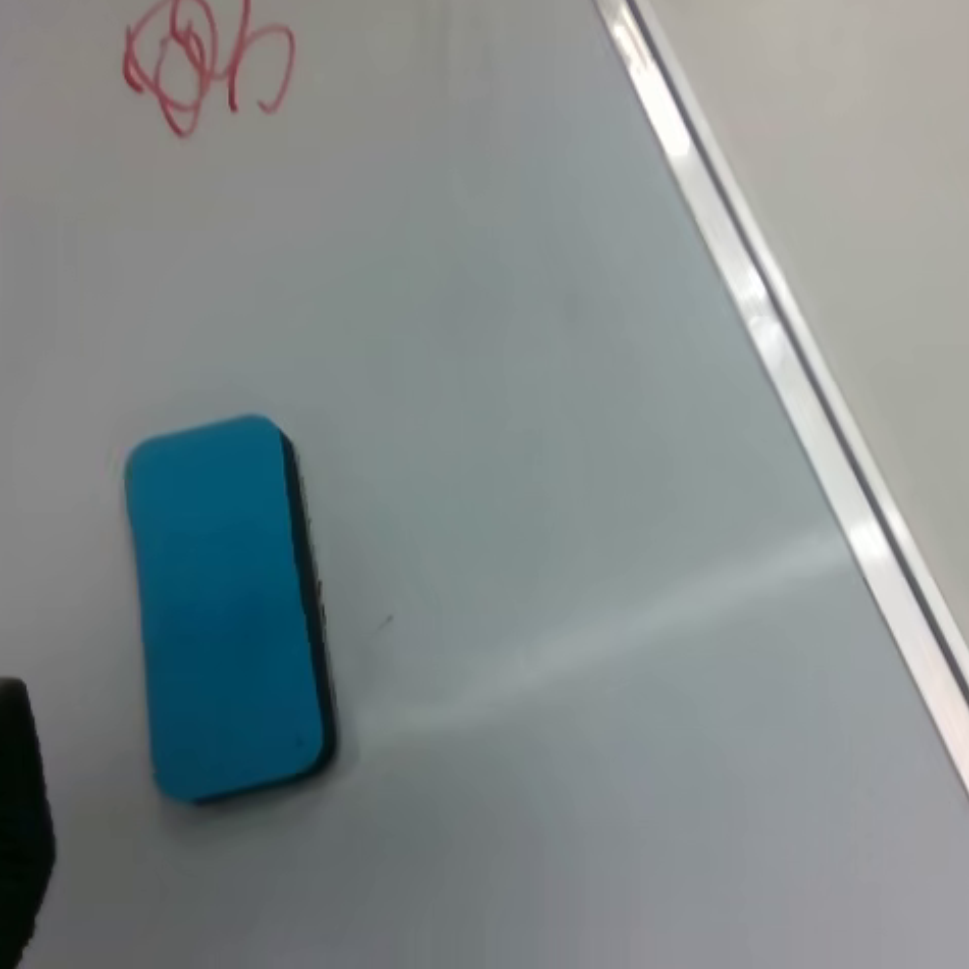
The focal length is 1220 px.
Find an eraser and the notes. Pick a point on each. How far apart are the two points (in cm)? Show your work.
Eraser: at (229, 604), depth ≈ 39.0 cm
Notes: at (209, 58), depth ≈ 50.7 cm
Difference in the image plane ≈ 21.6 cm
Depth difference = 50.7 − 39.0 = 11.7 cm
Distance = √(difference in the image plane² + depth difference²) = √(21.6² + 11.7²) = 24.6 cm
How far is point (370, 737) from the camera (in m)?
0.38
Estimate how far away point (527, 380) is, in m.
0.42
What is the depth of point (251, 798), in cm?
38.3
